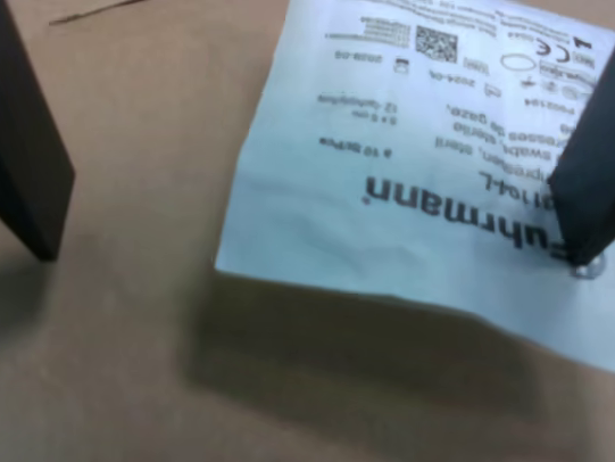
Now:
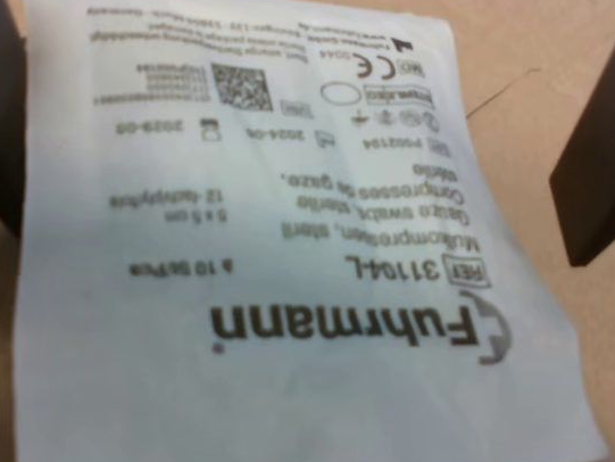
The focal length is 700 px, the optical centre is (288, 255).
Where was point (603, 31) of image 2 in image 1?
out of view
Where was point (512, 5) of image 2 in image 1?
out of view
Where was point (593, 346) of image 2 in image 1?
out of view
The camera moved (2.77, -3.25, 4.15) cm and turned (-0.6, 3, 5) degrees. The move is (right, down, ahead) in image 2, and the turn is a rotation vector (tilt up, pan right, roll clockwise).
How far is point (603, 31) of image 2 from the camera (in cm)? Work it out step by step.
Same point in image 1: out of view, so can't triangulate
Depth: about 18.3 cm
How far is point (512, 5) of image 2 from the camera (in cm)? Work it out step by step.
Same point in image 1: out of view, so can't triangulate
Depth: about 18.3 cm
